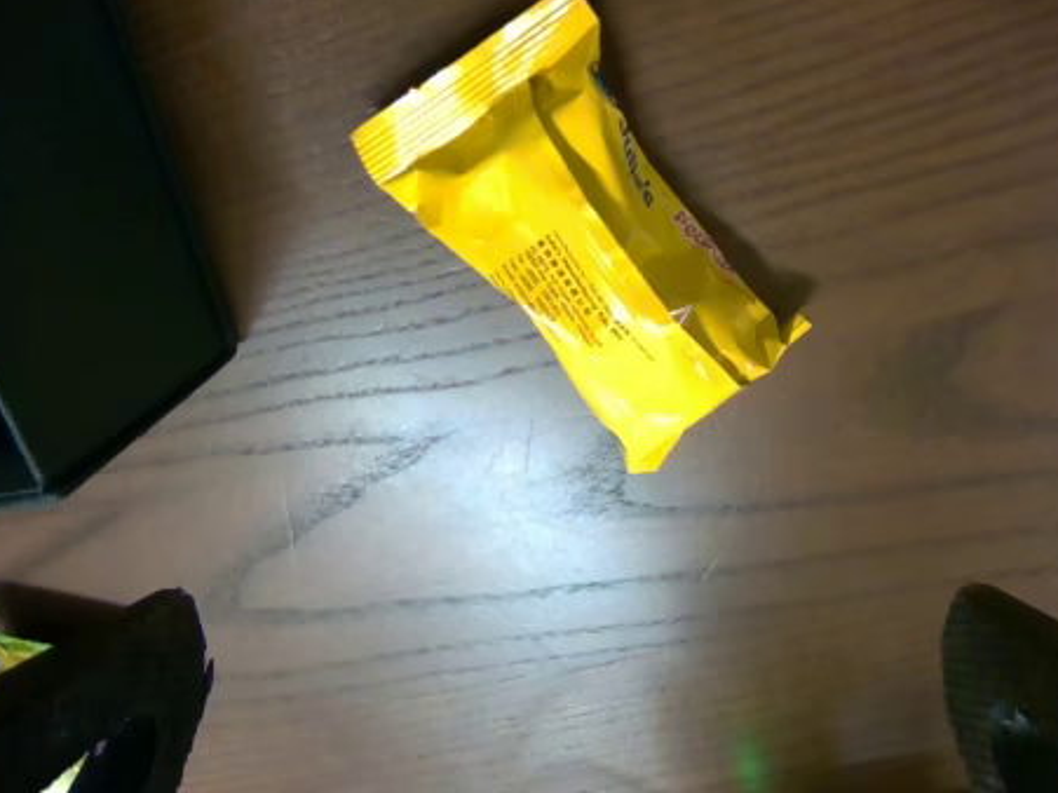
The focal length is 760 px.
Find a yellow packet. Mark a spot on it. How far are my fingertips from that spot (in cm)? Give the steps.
Where the fingertips would meet: at (559, 646), depth ≈ 9.5 cm
Yellow packet: at (503, 151), depth ≈ 17.1 cm
Ahead = object depth − fingertip depth = 17.1 − 9.5 = 7.6 cm
Right of the fingertips ≈ -1.3 cm
Down from the fingertips ≈ -8.3 cm
Total distance = √(ahead² + right² + down²) = √(7.6² + (-1.3)² + (-8.3)²) = 11.3 cm
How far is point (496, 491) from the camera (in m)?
0.238
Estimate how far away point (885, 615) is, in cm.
24.8
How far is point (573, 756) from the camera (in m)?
0.281
